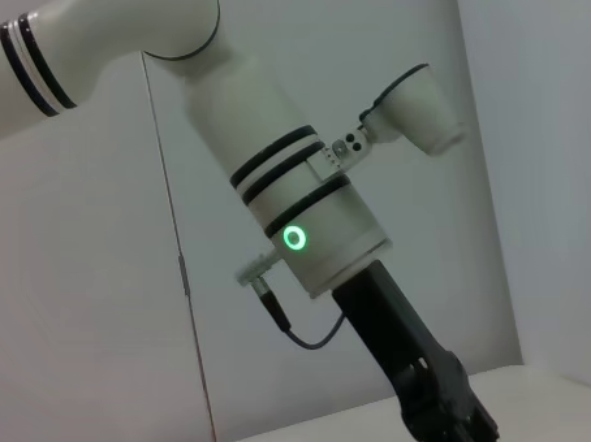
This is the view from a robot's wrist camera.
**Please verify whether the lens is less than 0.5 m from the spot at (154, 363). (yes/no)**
no

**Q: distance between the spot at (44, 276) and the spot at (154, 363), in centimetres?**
14.3 cm

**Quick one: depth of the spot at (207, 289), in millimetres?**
843 mm

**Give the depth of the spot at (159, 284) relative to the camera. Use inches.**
32.7 in

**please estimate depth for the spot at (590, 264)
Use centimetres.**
75.3 cm

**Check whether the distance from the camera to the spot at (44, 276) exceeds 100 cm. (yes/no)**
no

